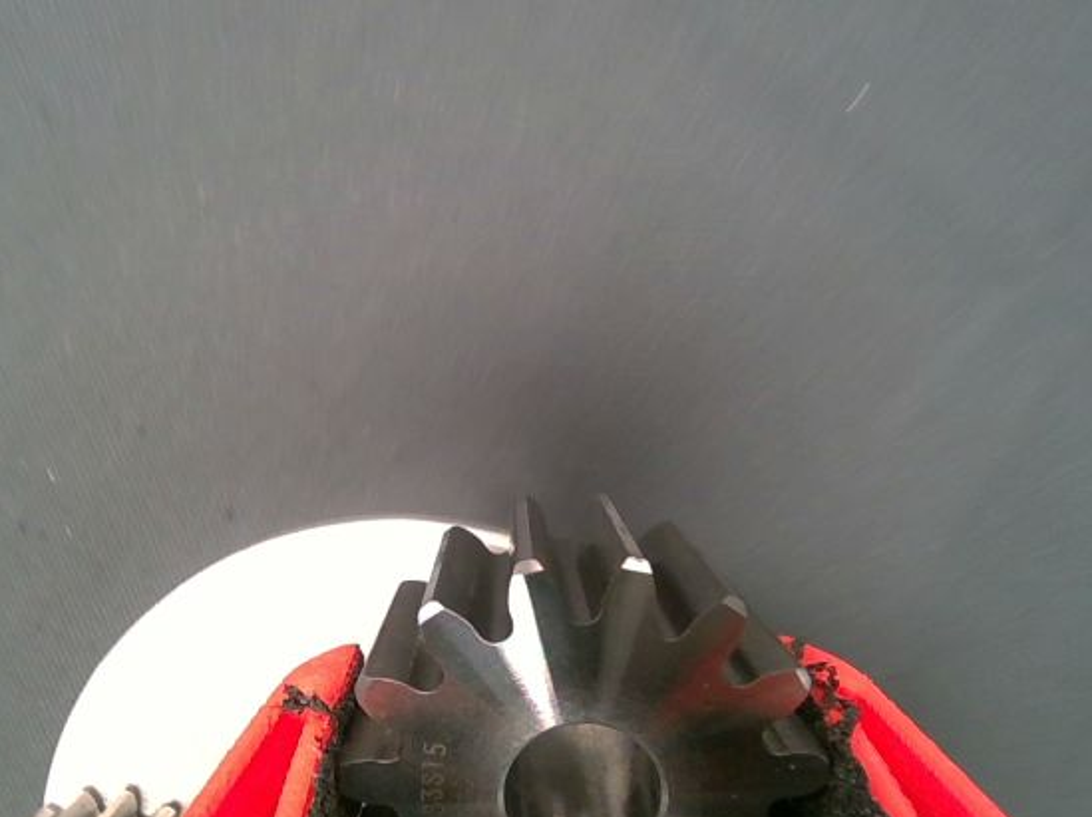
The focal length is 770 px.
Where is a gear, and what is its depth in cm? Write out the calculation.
Location: (575, 750)
Edge pixels: (353, 726), (804, 726)
Apparent size = 804 − 353 = 451 px
Actual size ≈ 4.7 cm
Distance = focal length × actual size ÷ apparent size = 770 × 4.7 ÷ 451 = 8.0 cm
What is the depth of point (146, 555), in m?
0.143
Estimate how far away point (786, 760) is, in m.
0.075
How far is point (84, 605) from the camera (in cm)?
14.4
